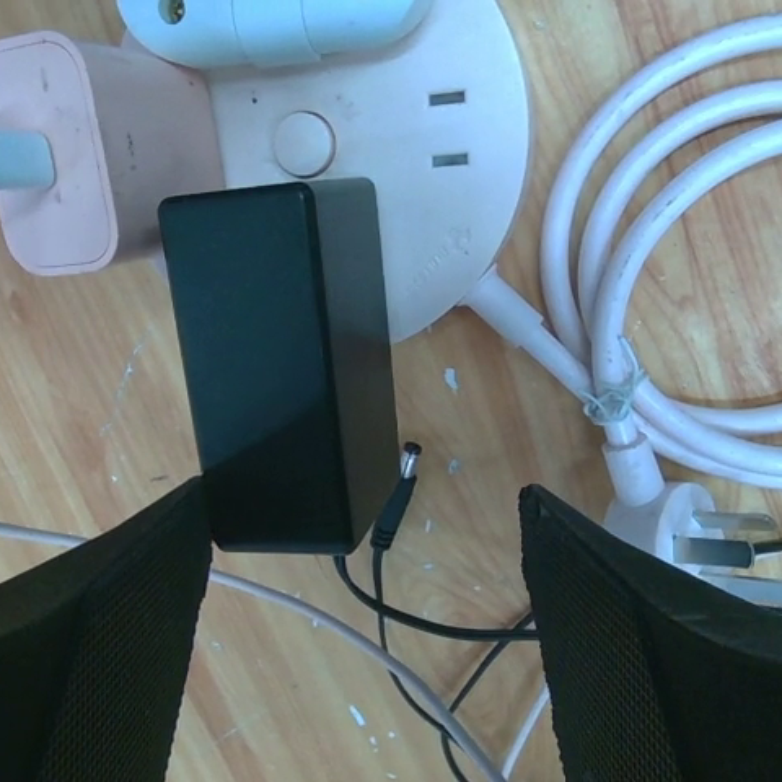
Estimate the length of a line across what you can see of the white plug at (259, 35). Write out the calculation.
Real size ~ 5.6 cm
Endpoints: (132, 35), (406, 35)
Size in pixels = 406 - 132 = 274 px
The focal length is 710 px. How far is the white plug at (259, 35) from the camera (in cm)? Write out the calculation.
Distance = focal length * real size / size in pixels = 710 * 5.6 / 274 = 14.5 cm
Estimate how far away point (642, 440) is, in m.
0.17
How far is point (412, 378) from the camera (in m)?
0.20
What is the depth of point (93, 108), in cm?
12.4
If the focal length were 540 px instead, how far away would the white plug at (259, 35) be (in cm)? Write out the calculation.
Distance = focal length * real size / size in pixels = 540 * 5.6 / 274 = 11.0 cm
